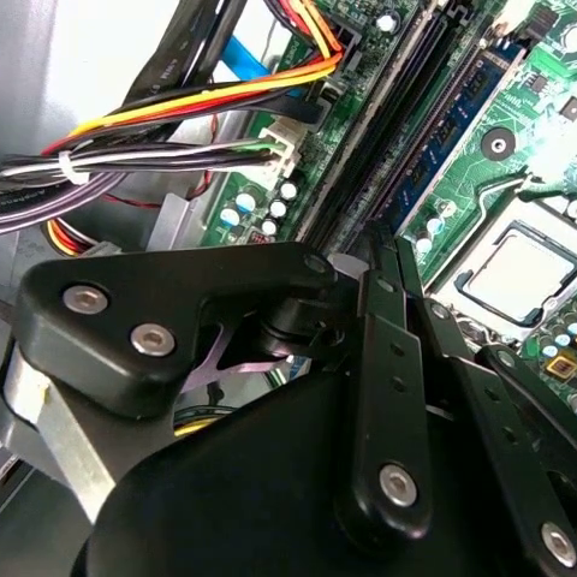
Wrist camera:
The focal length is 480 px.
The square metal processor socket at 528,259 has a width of 0.05 metres.
